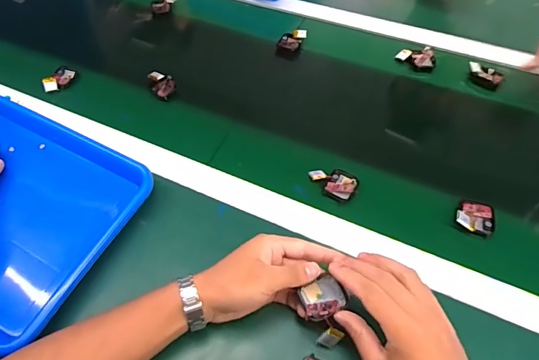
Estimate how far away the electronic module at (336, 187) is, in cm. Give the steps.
Edge pixels: (309, 171), (354, 194)
Real size: about 6.6 cm
Size in the image = sqrt((354 - 309)^2 + (194 - 171)^2) = 51 px
Focal length: about 410 px
Depth = focal length * real size / size in the image = 410 * 6.6 / 51 = 53.1 cm
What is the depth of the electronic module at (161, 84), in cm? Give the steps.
Edge pixels: (161, 73), (161, 100)
Real size: about 4.4 cm
Size in the image = 100 - 73 = 27 px
Depth = focal length * real size / size in the image = 410 * 4.4 / 27 = 66.8 cm
